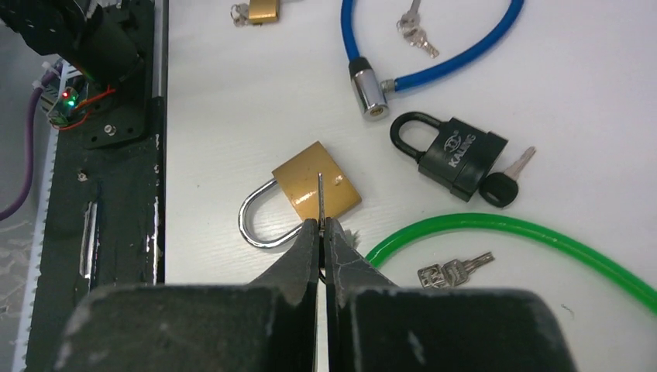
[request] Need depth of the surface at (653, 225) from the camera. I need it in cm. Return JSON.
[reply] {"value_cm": 24.5}
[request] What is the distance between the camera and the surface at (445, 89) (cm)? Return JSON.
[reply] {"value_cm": 30.9}
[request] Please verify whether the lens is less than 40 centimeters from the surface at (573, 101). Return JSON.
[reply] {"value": true}
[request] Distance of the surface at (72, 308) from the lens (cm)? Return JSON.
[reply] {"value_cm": 28.7}
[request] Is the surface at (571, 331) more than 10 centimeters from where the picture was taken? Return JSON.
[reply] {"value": true}
